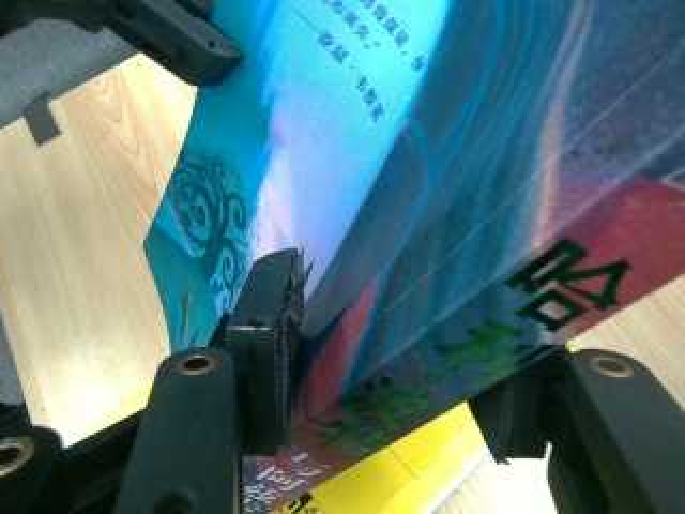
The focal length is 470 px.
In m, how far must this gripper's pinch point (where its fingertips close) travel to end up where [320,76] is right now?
0.07

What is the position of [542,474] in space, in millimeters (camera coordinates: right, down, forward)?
(99, 107, 230)

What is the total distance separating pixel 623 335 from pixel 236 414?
0.829 feet

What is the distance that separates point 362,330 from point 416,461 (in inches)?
6.57

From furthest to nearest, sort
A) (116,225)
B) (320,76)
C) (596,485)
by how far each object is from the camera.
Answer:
(116,225) > (320,76) > (596,485)

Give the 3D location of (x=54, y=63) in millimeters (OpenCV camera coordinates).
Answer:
(-800, -539, 1265)

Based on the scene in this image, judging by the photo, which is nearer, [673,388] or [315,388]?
[315,388]

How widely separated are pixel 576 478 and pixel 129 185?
0.33 meters

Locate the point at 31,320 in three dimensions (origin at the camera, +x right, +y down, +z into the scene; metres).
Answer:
(-0.203, 0.041, 0.297)

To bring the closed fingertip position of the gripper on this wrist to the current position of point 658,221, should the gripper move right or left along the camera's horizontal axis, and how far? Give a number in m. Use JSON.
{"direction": "right", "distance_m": 0.034}

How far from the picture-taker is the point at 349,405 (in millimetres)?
96

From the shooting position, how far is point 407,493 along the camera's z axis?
22.8cm

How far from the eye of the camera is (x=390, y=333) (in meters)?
0.09

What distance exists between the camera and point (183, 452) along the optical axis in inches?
2.06

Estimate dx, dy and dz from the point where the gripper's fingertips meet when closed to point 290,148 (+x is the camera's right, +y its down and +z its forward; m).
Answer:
(-0.024, -0.042, 0.040)

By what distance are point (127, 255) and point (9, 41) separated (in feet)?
4.80

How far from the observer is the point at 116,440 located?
6.4cm

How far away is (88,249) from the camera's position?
31.3cm

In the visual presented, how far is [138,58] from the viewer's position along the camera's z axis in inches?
14.93

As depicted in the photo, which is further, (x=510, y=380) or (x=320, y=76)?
(x=320, y=76)

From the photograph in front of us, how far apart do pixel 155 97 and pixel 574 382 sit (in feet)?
1.22

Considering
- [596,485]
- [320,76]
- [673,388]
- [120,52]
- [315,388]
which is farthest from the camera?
[120,52]

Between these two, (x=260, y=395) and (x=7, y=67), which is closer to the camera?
(x=260, y=395)

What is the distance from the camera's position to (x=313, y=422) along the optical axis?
0.09m

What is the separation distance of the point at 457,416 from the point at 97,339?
21.9cm

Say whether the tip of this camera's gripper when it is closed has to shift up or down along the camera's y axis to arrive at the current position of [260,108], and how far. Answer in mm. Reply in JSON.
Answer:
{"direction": "up", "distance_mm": 59}

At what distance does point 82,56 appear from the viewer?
125.9 cm
